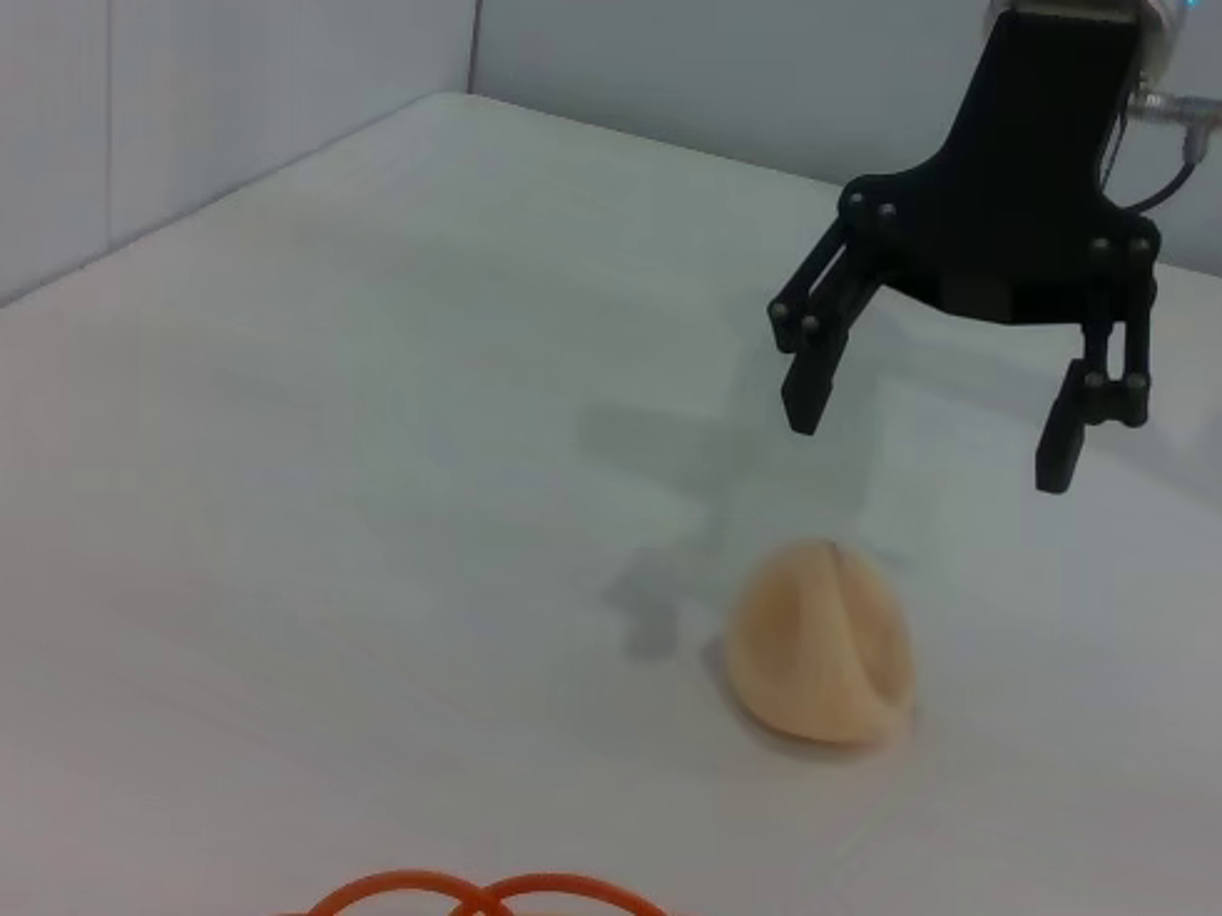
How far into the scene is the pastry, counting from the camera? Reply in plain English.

Depth: 437 mm.

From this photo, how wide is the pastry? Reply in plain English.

Just about 56 mm.

